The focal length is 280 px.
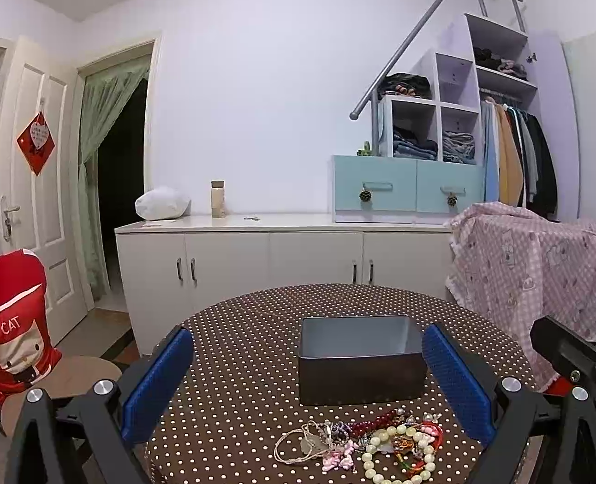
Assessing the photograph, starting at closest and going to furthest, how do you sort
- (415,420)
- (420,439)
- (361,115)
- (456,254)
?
(420,439)
(415,420)
(456,254)
(361,115)

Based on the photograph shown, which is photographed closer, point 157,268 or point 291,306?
point 291,306

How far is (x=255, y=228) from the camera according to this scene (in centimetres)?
114.2

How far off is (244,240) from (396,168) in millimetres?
717

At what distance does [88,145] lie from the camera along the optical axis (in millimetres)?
1708

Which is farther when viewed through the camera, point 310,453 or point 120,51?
point 120,51

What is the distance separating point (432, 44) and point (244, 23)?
1.18m

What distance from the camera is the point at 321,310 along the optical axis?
52.1cm

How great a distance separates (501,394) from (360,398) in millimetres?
248

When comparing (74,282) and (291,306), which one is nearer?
(291,306)

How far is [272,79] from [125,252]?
120.7 cm

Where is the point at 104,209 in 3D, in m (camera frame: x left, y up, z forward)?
(1.726, 0.290, 2.103)

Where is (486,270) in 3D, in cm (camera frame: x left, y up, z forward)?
(-73.3, -11.0, 93.3)

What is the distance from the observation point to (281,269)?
1.17 metres

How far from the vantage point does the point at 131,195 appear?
2.04 metres

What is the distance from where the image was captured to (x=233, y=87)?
1457mm

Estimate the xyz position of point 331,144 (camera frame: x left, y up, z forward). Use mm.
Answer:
(-183, 538, 1495)

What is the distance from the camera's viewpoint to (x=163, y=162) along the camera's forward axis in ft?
5.14

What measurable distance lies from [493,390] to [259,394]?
28.9 cm

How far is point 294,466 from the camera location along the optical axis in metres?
0.19

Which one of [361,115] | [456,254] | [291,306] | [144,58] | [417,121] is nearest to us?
[291,306]

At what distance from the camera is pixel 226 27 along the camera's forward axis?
137.6 cm

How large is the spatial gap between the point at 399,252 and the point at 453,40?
50.80 inches
